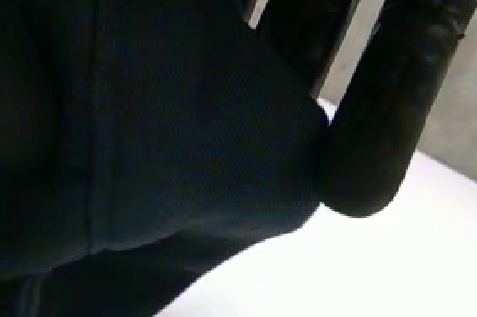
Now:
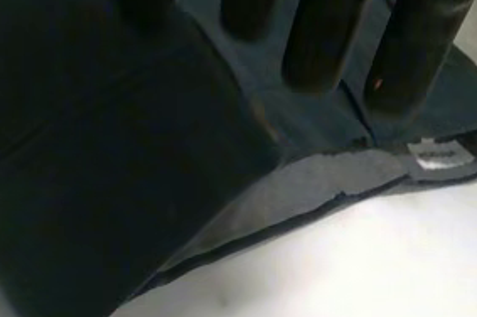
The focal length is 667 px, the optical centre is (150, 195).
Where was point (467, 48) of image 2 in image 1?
[438, 151]
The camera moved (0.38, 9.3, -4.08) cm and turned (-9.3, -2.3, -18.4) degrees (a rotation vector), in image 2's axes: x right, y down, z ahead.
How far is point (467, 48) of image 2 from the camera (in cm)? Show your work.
Same point in image 1: (438, 151)
Lens distortion: small
Corrected for the turn = (438, 151) rotated by (9.3, 2.3, 18.4) degrees = (491, 142)
Parallax in y = 142 - 48 = 94 px
Pixels from centre = 142 - 195 = -53 px
Depth = (focal length * move down - pixels from centre * move ahead) / parallax = (667 * 9.3 - (-53) * (-4.08)) / 94 = (6203.1 - 216.24) / 94 = 5986.86 / 94 = 63.7 cm
